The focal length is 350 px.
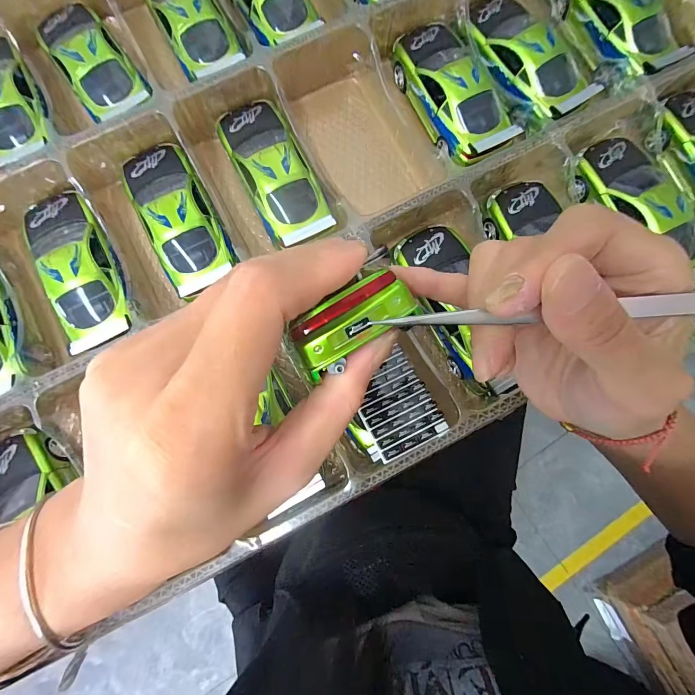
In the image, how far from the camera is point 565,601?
96.6 centimetres

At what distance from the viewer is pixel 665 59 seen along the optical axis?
0.280 metres

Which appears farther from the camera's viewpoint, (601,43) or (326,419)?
(601,43)

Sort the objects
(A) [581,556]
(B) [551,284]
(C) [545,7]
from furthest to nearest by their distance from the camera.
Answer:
1. (A) [581,556]
2. (C) [545,7]
3. (B) [551,284]

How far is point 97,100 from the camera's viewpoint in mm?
275

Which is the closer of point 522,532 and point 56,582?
point 56,582

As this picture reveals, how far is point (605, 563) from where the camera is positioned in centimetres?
91.8

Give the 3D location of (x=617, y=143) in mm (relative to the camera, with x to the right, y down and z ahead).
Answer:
(211, -159, 275)

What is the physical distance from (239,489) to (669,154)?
1.310 feet

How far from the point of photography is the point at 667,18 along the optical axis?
0.919ft

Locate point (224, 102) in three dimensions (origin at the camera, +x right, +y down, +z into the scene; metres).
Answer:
(-0.095, -0.190, 0.273)

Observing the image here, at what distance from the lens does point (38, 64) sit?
0.296m

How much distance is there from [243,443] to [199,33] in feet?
1.142

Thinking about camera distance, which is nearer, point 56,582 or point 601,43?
point 56,582

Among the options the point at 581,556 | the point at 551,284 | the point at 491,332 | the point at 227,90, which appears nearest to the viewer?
the point at 551,284

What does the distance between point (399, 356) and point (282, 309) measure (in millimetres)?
149

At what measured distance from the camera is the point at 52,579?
0.120 metres

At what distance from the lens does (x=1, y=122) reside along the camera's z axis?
0.867 feet

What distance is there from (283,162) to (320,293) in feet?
0.634

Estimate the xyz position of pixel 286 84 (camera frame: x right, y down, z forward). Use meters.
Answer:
(-0.048, -0.210, 0.281)

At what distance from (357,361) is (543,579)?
1.181m

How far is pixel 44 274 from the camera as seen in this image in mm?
238

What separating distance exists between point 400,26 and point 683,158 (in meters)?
0.248
